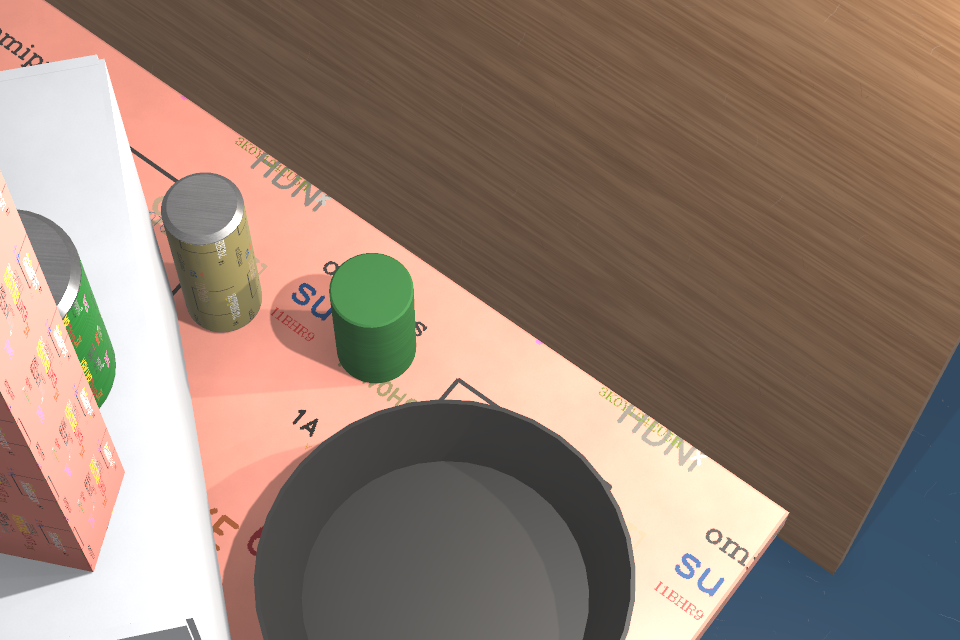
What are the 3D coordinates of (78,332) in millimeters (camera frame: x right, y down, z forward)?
(-189, 6, 907)

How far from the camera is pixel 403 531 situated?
126.3 centimetres

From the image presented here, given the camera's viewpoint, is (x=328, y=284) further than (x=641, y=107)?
No

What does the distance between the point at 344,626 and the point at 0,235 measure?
57.4 centimetres

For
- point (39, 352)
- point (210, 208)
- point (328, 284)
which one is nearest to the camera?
point (39, 352)

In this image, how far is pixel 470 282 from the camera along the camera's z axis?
6.800 ft

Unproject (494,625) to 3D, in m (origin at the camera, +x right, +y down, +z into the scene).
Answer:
(0.009, 0.196, 1.235)

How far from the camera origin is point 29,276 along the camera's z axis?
29.80 inches

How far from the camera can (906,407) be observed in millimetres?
1660

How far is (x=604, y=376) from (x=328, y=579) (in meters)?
0.822

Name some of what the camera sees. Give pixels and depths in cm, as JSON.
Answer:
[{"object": "cylinder", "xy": [373, 317], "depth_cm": 123.9}]

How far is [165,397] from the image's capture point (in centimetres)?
104.1

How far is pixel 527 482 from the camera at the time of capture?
4.189 feet

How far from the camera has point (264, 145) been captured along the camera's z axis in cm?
216.0

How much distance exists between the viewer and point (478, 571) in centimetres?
125.1

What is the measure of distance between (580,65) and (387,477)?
1.510ft

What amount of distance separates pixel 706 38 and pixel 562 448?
36.7 cm

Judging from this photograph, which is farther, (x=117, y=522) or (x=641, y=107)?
(x=641, y=107)
